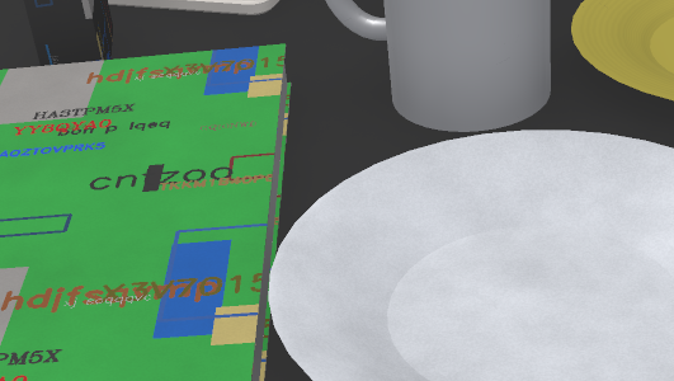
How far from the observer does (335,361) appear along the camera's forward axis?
1.247 feet

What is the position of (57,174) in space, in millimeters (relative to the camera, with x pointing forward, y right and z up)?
(486, -107, 6)

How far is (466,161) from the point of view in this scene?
46.7 centimetres

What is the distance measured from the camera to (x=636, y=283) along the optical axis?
41.8 centimetres

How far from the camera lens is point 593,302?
0.412m

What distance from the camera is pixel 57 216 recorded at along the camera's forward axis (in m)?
0.460

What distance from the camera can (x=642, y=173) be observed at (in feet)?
1.479

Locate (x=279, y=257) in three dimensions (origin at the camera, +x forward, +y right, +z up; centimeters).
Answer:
(42.0, -1.9, -2.2)

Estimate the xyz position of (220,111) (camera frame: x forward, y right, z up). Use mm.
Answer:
(516, -47, 32)

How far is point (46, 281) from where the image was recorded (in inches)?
16.74

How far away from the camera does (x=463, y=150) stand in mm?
470

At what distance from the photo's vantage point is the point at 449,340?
1.321ft

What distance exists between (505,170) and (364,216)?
0.187 ft
